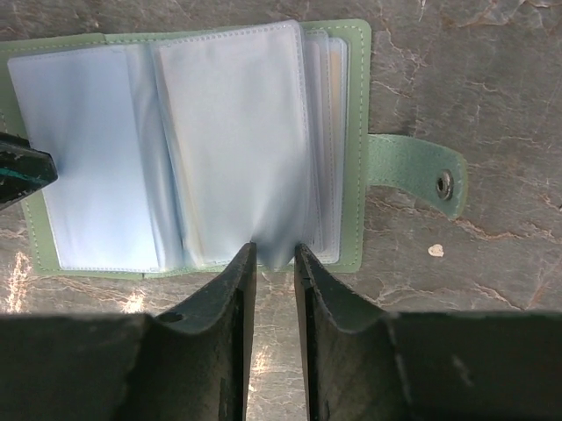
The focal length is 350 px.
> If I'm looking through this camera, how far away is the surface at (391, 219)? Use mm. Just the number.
153
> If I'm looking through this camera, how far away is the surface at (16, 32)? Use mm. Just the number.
140
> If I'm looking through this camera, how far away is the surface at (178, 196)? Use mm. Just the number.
147
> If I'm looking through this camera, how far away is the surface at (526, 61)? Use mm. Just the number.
131
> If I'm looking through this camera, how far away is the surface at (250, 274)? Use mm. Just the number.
113
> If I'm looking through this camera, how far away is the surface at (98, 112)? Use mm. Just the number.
141
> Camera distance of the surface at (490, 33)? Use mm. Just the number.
129
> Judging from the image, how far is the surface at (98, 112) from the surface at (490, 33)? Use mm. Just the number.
157
